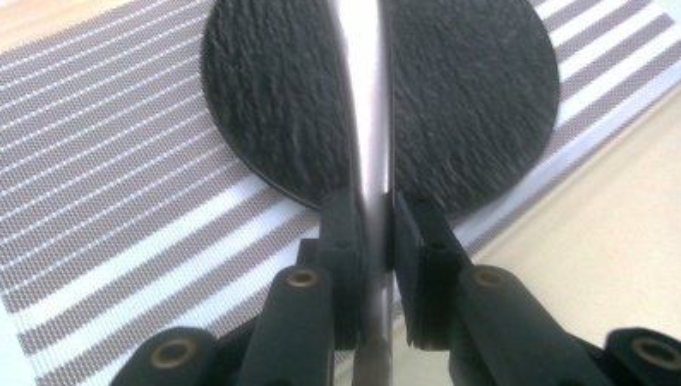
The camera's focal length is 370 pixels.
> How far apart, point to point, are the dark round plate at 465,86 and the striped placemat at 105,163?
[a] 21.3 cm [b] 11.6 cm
[a] 21.3 cm
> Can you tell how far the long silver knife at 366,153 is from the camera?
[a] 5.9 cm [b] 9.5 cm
[b] 9.5 cm
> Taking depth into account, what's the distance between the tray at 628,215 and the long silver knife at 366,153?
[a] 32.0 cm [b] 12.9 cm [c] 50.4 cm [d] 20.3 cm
[d] 20.3 cm
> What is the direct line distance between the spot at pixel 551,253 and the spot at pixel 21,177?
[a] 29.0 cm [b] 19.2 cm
[a] 29.0 cm
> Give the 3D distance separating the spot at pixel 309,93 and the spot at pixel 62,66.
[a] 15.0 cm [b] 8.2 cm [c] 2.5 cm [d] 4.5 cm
[a] 15.0 cm
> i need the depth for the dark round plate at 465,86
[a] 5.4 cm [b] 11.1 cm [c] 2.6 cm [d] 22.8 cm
[d] 22.8 cm
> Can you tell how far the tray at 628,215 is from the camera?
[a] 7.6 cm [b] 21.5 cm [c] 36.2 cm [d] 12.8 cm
[b] 21.5 cm
